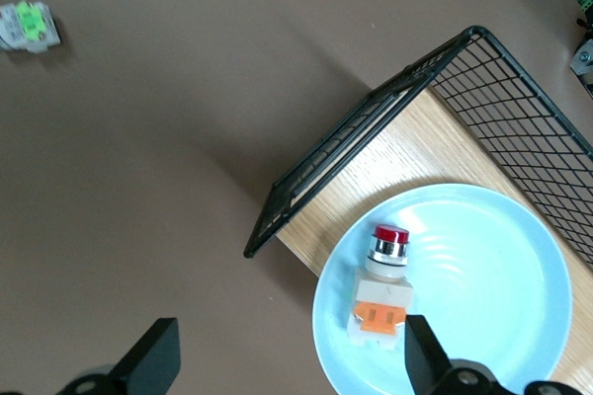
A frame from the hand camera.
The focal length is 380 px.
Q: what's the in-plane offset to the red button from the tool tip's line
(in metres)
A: right by 0.057 meters, up by 0.019 meters
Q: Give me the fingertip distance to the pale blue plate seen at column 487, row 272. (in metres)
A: 0.177 meters
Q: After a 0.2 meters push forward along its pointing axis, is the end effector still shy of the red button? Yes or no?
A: no
